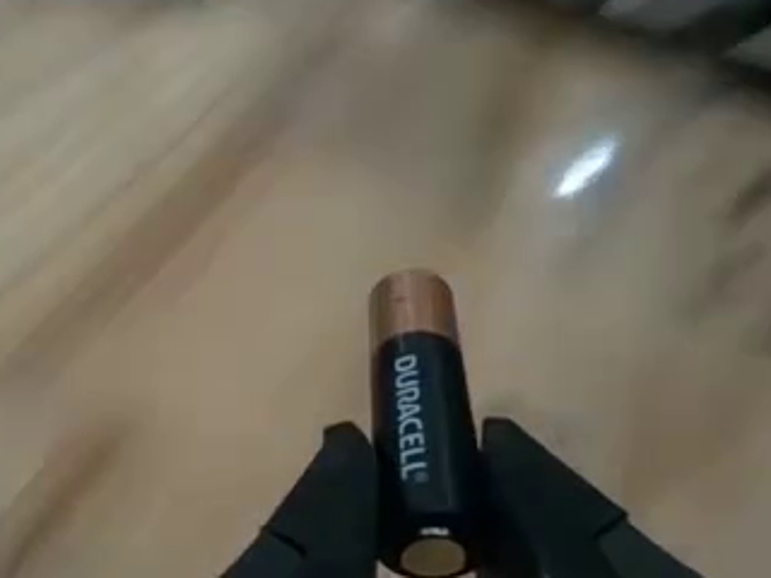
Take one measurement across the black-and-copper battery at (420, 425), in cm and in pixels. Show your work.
Real size: about 1.3 cm
Endpoints: (372, 429), (473, 421)
Size in pixels = sqrt((473 - 372)^2 + (429 - 421)^2) = 101 px
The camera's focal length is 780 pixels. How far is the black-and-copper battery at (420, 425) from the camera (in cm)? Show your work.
Depth = focal length * real size / size in pixels = 780 * 1.3 / 101 = 10.0 cm
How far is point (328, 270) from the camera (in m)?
0.406
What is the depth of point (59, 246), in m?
0.387
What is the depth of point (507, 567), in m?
0.067
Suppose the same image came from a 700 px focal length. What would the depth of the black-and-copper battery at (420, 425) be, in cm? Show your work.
Depth = focal length * real size / size in pixels = 700 * 1.3 / 101 = 9.0 cm
